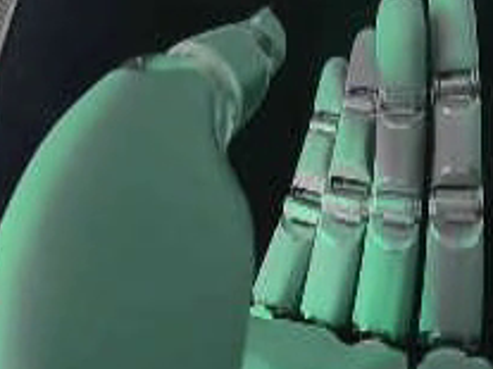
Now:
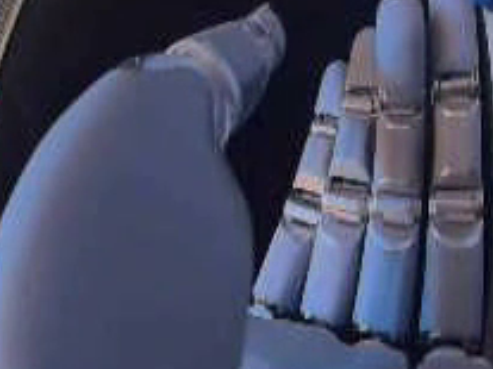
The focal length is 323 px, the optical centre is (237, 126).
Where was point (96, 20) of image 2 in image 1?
out of view
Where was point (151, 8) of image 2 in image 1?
out of view
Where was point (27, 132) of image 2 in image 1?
[32, 110]
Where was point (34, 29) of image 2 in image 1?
[36, 8]
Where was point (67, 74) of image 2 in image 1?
[72, 50]
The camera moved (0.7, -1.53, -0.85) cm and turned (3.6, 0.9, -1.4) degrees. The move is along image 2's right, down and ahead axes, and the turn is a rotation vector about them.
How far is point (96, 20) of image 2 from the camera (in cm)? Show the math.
In image 1: out of view, so can't triangulate
Depth ≈ 96.3 cm
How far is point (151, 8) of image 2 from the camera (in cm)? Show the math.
In image 1: out of view, so can't triangulate
Depth ≈ 86.8 cm
